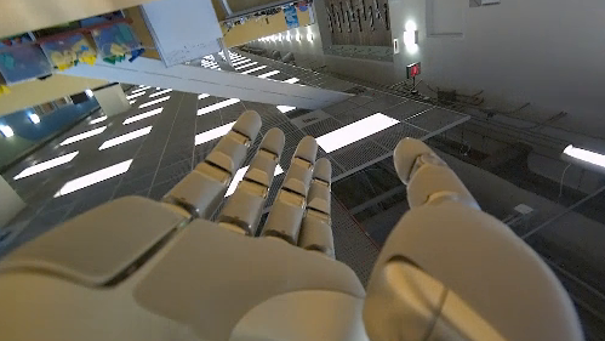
Input: How far from the camera would you say pixel (553, 66) is? No need to be exact.
Output: 3.0 m
Input: What is the distance between the camera and pixel (21, 77)? No need to be exact.
Output: 3.9 m
Input: Pixel (553, 66) from pixel (592, 13), distance? No need to be exact.
Output: 0.6 m
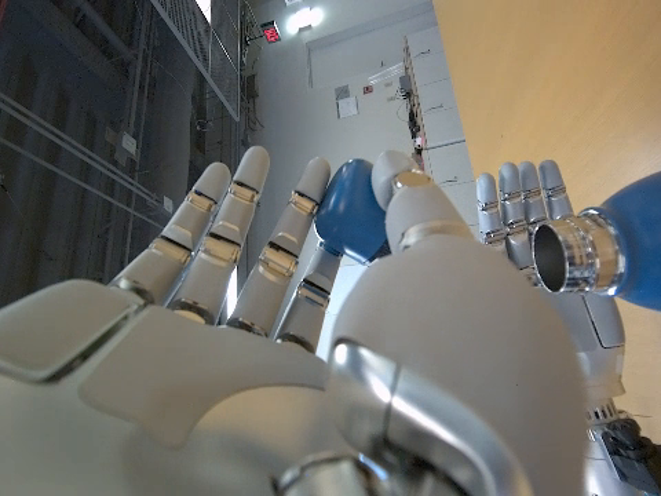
Input: How far from the camera would you say pixel (376, 112) is? No need to be exact.
Output: 4.0 m
Input: What is the distance between the camera and pixel (416, 22)? No need to be exact.
Output: 4.1 m
Input: Pixel (382, 57) from pixel (376, 112), distance? No need to be exact.
Output: 0.7 m
